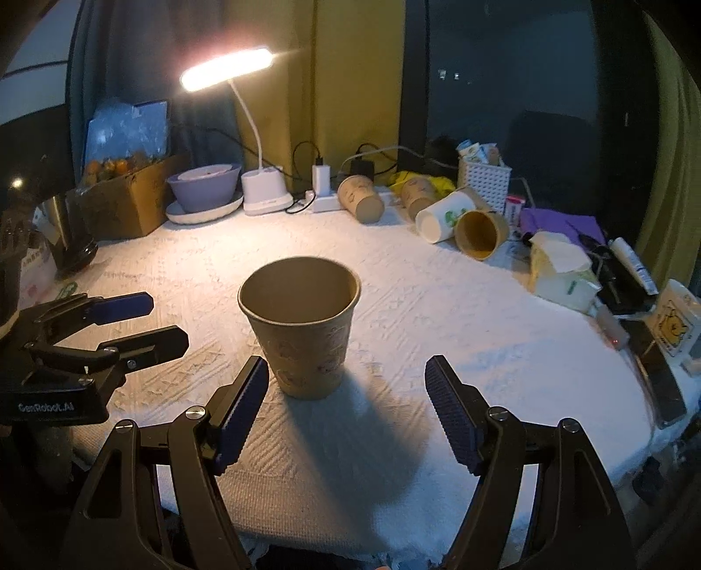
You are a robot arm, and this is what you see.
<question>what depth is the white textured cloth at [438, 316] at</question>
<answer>It's roughly 25.8 centimeters from the lens.</answer>
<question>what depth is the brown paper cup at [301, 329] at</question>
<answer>It's roughly 13.3 centimeters from the lens.</answer>
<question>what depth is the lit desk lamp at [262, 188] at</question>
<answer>It's roughly 51.5 centimeters from the lens.</answer>
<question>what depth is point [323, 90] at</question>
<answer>It's roughly 43.3 centimeters from the lens.</answer>
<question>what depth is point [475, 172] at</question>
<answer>It's roughly 44.4 centimeters from the lens.</answer>
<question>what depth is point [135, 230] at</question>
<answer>It's roughly 40.3 centimeters from the lens.</answer>
